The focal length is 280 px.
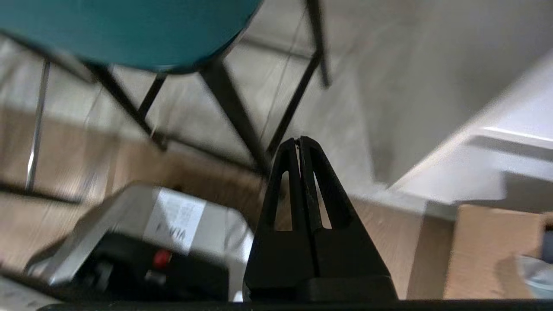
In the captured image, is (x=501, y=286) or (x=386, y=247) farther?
(x=386, y=247)

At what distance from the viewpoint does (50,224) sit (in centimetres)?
83.6

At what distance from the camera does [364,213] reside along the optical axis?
72.3cm

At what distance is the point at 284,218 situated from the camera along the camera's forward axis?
0.759m

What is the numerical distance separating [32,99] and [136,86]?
394mm

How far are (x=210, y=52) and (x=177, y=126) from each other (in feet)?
2.144

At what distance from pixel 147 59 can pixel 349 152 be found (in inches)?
24.12

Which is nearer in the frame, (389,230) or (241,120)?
(241,120)

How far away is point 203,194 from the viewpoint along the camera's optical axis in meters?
0.796

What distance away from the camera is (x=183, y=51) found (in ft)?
0.835

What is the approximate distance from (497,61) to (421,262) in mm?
551

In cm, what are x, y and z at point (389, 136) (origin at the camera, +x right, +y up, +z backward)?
(30.8, 5.8, -77.2)

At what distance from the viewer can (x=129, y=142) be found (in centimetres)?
87.3

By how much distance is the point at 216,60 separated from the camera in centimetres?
28.5

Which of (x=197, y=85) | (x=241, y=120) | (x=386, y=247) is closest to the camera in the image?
(x=241, y=120)

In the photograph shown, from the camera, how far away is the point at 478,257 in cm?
50.7

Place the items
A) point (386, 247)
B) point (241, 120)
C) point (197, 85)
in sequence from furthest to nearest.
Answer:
1. point (197, 85)
2. point (386, 247)
3. point (241, 120)

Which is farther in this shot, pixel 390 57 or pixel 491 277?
pixel 390 57

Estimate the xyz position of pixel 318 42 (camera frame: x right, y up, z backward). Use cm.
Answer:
(9.2, 26.1, -63.1)

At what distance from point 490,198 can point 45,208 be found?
1196 mm

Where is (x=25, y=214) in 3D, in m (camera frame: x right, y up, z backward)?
(-0.779, -0.173, -0.858)

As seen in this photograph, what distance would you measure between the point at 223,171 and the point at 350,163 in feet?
1.174

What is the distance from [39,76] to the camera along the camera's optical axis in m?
1.006
